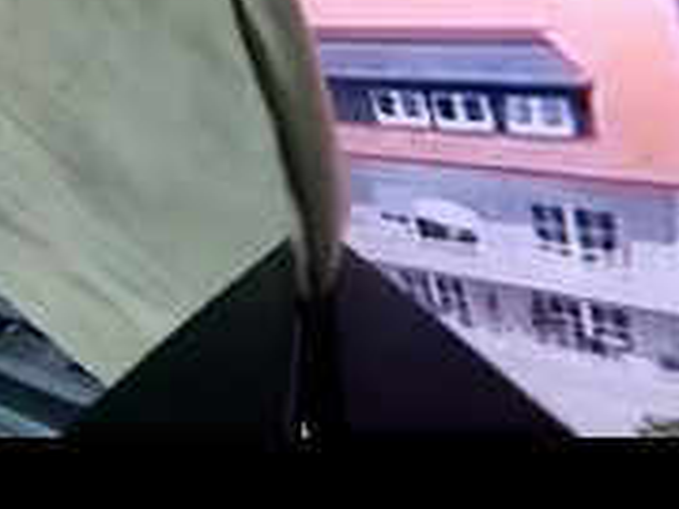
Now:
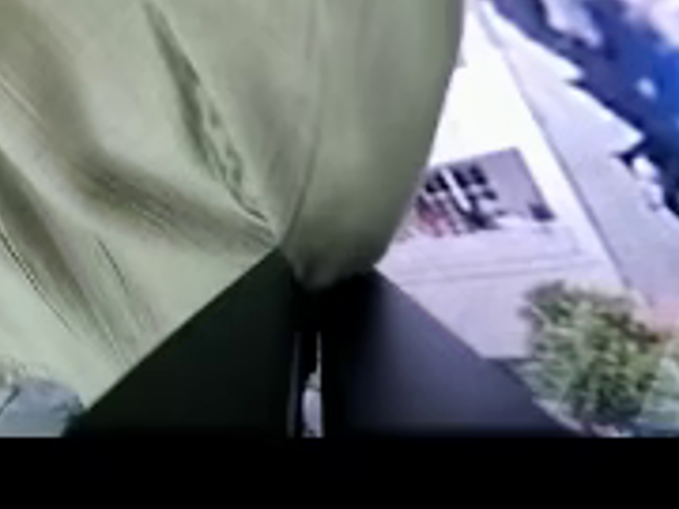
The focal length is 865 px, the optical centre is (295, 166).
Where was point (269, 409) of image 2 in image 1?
on the gripper
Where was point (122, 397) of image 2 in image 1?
on the gripper
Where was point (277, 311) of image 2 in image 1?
on the gripper
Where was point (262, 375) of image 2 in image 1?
on the gripper
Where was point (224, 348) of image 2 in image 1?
on the gripper
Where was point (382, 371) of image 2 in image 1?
on the gripper
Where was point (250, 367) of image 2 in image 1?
on the gripper
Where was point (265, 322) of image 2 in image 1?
on the gripper
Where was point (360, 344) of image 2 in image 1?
on the gripper
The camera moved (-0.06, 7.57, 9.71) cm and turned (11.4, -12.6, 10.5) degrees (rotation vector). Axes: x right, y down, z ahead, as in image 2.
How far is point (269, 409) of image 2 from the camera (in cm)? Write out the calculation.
Same point in image 1: it moves with the camera, so can't triangulate
Depth ≈ 10.9 cm
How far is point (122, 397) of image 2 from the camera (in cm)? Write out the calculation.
Same point in image 1: it moves with the camera, so can't triangulate
Depth ≈ 10.1 cm
